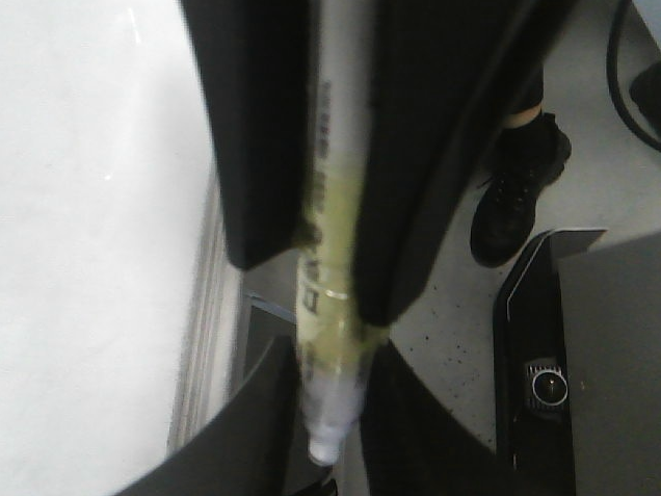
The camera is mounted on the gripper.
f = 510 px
The z-distance from the camera to the marker at (329, 310) is 0.08 m.
Relative to the camera, pixel (303, 297) sits at a depth of 0.09 m.
How much farther pixel (646, 328) is than pixel (20, 125) from the camera: 0.41 m.
Of pixel (256, 382) and pixel (632, 421), the one sitting further away is pixel (632, 421).
The range from the camera to pixel (127, 356) is 0.17 m.
In this image, the depth of pixel (571, 242) is roughly 0.90 m.
Measured in 3D, the distance from the marker at (329, 310) to pixel (571, 242) is 0.92 m.
